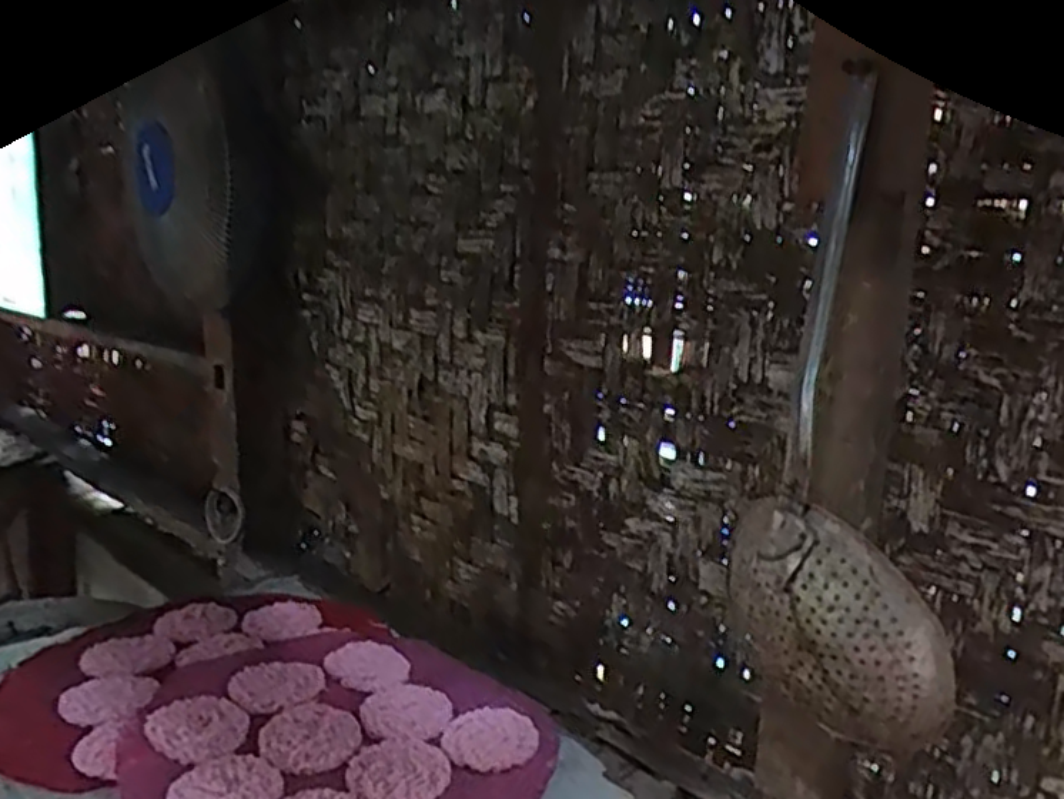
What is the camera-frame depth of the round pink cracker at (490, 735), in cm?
74.7
